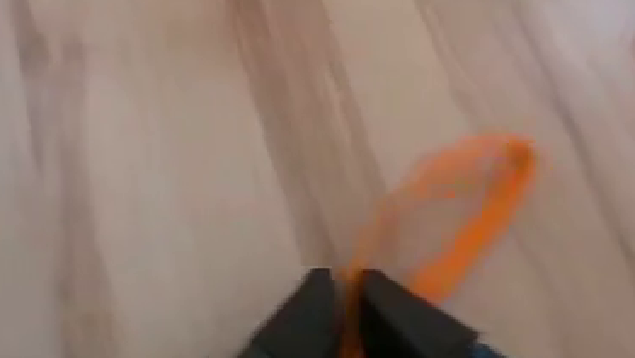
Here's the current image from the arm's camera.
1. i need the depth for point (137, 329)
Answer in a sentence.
The camera sees point (137, 329) at a depth of 9.6 cm.
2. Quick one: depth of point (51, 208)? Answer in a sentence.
Point (51, 208) is at a depth of 10.2 cm.
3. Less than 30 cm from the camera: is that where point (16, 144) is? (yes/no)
yes
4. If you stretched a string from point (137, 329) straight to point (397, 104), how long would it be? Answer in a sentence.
In the real scene, point (137, 329) and point (397, 104) are separated by 7.2 cm, point to point.
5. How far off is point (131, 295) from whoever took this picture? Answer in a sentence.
In this image, the depth of point (131, 295) is roughly 9.8 cm.
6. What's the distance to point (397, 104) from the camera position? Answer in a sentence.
The photo places point (397, 104) at a depth of 12.4 cm.
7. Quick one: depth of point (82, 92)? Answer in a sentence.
Point (82, 92) appears at a camera distance of 11.2 cm.
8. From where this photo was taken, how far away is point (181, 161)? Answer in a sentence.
From the look of it, point (181, 161) is 11.0 cm from the camera.
